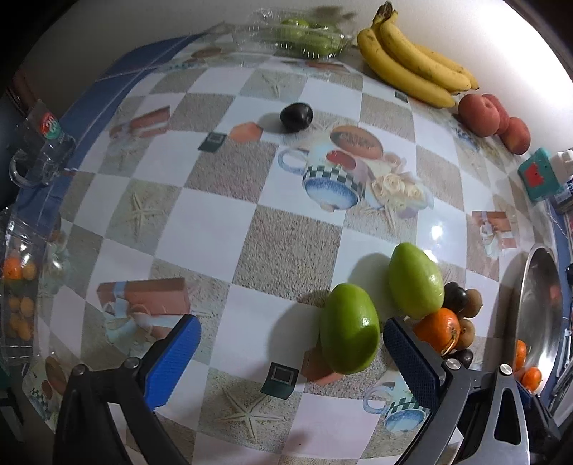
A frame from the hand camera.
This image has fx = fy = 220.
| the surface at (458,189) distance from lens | 18.3 cm. |
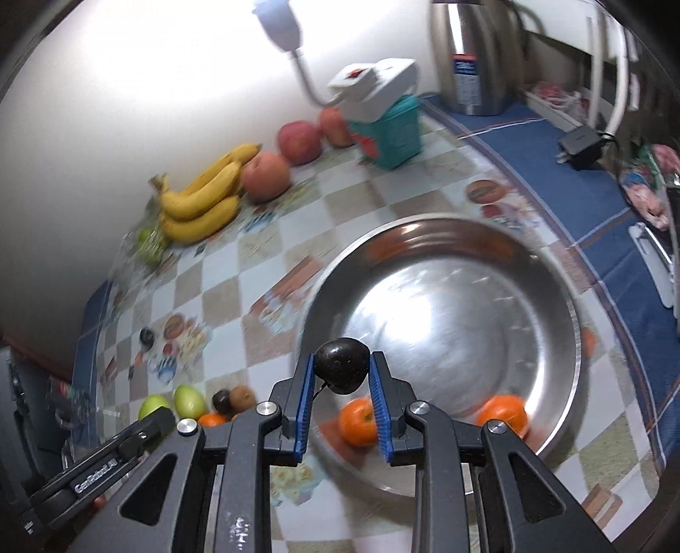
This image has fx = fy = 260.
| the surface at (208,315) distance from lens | 30.6 cm. |
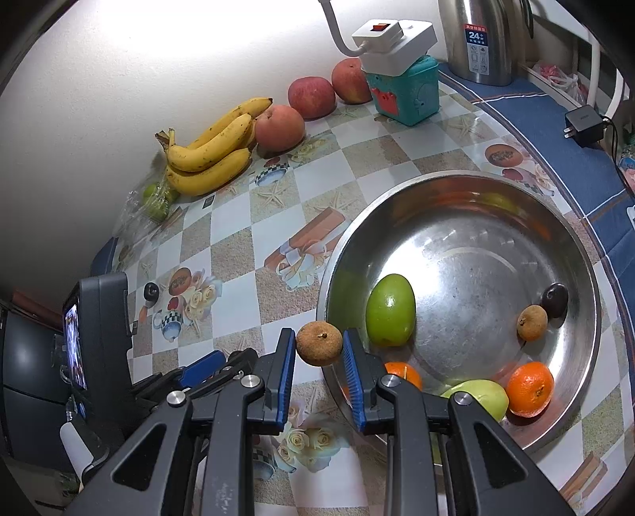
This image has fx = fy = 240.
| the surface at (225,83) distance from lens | 31.4 cm. |
